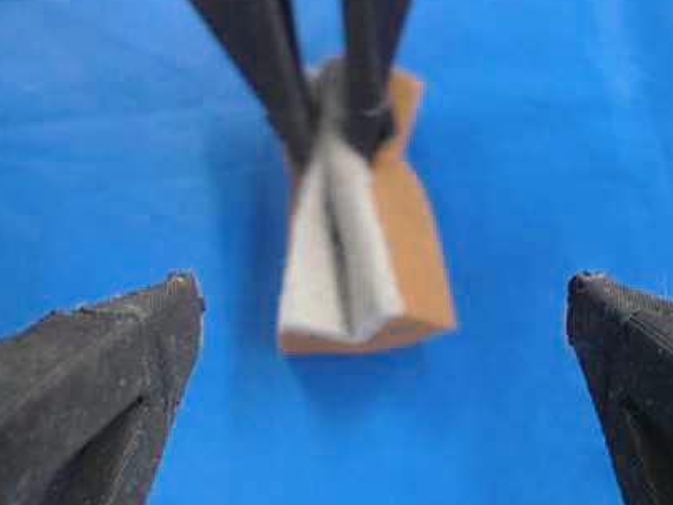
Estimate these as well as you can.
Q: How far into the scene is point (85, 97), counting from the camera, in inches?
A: 16.5 inches
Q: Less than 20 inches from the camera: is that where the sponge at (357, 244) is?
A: yes
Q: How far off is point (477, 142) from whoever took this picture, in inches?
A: 15.1 inches
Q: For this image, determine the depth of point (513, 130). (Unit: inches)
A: 15.1 inches
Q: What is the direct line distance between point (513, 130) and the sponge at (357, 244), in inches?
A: 4.0 inches
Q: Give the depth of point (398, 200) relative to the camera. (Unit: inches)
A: 13.0 inches
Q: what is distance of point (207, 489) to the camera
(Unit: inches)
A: 13.5 inches
